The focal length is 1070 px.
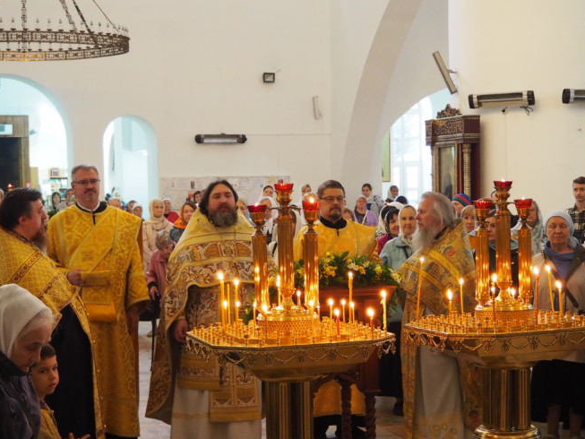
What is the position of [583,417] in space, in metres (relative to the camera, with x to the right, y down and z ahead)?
(1.99, 1.35, 7.23)

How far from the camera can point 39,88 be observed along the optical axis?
18.9 meters

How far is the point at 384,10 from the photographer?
18243mm

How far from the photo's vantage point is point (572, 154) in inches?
537

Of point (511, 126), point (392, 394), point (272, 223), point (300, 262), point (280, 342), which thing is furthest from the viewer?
point (272, 223)

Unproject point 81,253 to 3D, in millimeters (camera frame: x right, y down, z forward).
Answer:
(-1225, 202, 6254)

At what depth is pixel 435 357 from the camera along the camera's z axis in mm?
6207

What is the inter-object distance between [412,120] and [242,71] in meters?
10.0

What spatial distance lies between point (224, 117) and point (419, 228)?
44.3 feet

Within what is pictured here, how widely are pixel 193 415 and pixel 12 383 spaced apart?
3422 mm

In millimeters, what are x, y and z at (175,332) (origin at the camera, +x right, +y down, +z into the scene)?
(-723, 698, 6587)

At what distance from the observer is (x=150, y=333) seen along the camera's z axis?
1271 cm

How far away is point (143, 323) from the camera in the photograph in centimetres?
1450

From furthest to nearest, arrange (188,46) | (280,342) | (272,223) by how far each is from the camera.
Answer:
(188,46)
(272,223)
(280,342)

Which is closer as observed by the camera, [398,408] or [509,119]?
[398,408]

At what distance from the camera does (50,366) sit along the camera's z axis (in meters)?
3.59

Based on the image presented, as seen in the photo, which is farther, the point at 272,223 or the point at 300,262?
the point at 272,223

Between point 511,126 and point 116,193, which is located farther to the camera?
point 116,193

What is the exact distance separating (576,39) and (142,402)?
25.1 feet

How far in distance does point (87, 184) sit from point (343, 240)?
175 centimetres

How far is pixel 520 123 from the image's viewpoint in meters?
13.8

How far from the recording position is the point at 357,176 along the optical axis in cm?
2020

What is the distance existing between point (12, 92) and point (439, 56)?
1253 centimetres
